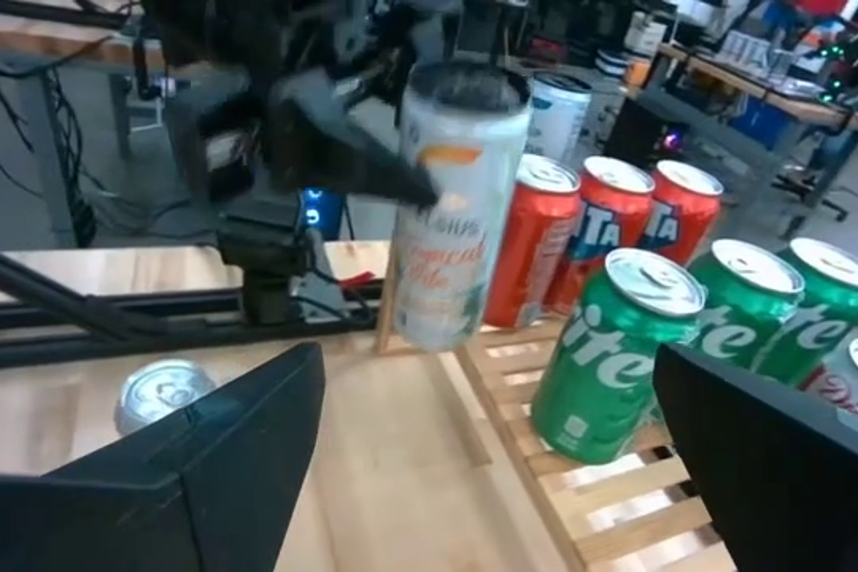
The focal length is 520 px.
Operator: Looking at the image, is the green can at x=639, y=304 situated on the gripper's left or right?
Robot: right
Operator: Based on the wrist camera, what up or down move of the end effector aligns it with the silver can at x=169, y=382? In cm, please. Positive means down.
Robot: +13.3
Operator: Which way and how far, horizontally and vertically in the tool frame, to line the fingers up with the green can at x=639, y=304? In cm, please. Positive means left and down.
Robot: [-7.9, +4.3]
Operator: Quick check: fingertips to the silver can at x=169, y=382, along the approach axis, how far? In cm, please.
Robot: 21.0
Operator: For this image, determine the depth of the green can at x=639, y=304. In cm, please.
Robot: 25.1
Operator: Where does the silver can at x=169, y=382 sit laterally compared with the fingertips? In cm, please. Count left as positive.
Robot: +20.7
